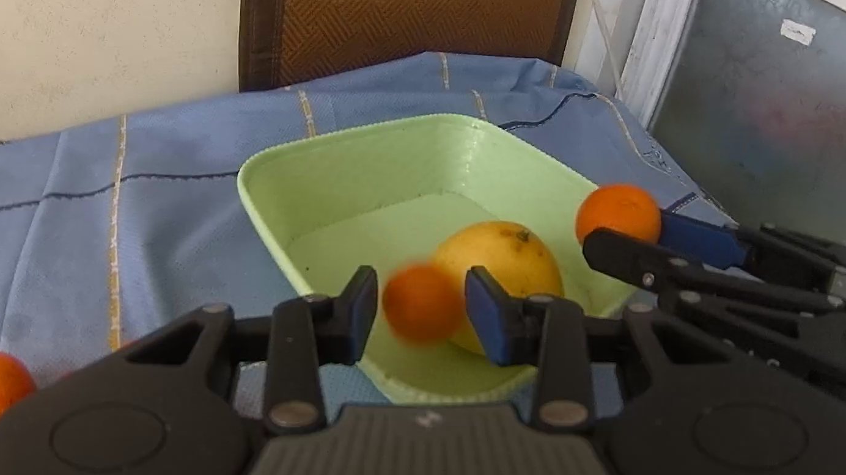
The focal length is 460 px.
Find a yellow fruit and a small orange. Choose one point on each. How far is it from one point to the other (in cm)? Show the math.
Yellow fruit: at (508, 258), depth ≈ 18.6 cm
Small orange: at (422, 301), depth ≈ 14.7 cm
Offset in the image plane ≈ 3.6 cm
Depth offset = 18.6 - 14.7 = 3.9 cm
Straight-line distance = √(offset in the image plane² + depth offset²) = √(3.6² + 3.9²) = 5.3 cm
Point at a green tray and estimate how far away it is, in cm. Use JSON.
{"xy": [355, 156], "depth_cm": 27.7}
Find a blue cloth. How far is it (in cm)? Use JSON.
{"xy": [79, 228], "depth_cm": 22.7}
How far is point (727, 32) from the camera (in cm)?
42.9
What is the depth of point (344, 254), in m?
0.256
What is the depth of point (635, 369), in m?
0.075
